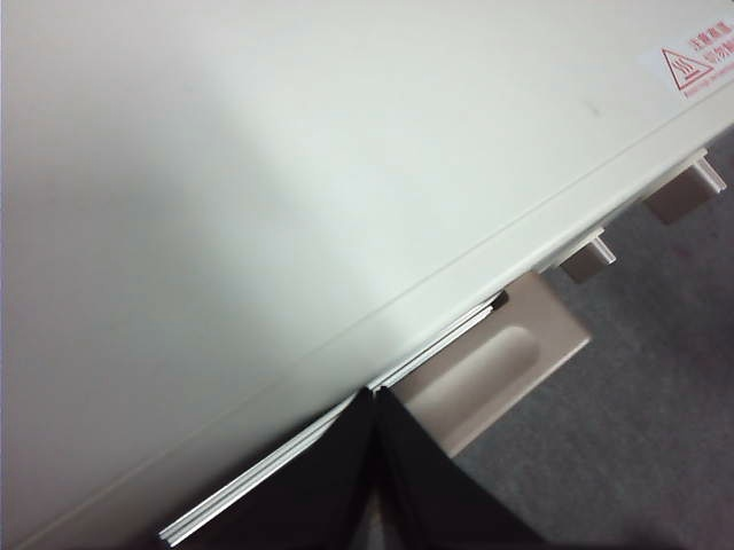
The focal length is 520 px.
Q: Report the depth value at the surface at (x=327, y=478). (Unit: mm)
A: 82 millimetres.
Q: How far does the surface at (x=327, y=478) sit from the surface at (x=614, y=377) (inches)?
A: 13.1 inches.
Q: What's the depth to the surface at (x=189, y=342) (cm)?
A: 11.0 centimetres.
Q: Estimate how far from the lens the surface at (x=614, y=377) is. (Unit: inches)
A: 14.3 inches.
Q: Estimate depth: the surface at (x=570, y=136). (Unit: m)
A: 0.141 metres.
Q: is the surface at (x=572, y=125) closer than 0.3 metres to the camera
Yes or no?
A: Yes.
